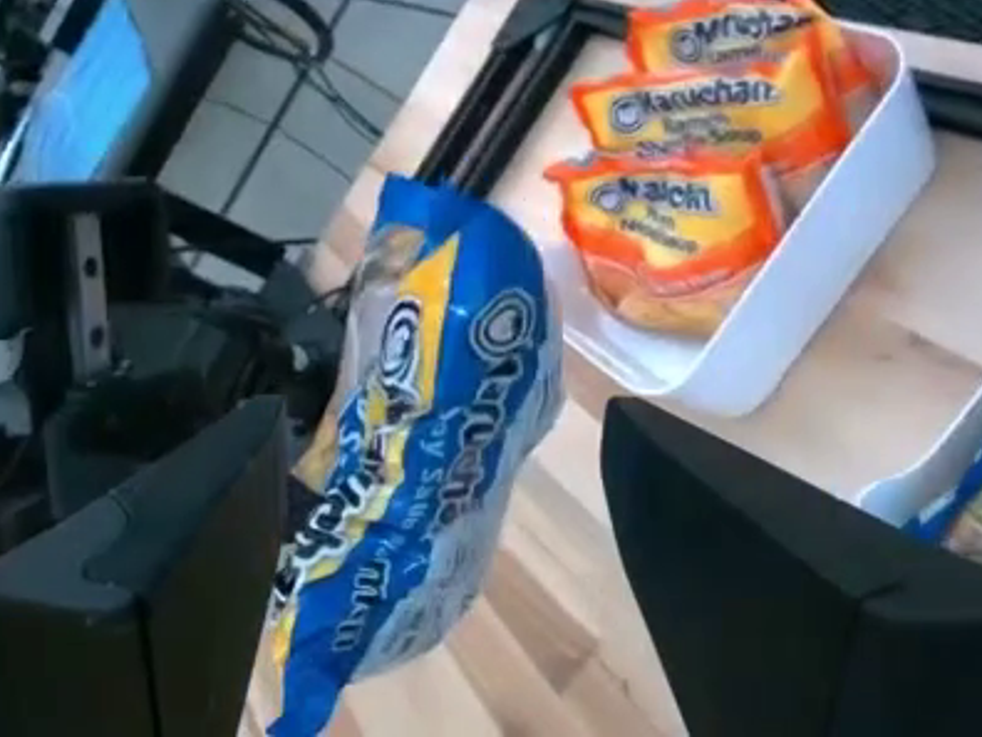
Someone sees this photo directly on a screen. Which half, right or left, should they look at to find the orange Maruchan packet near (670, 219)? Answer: right
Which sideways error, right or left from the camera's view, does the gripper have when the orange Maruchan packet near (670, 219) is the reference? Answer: left
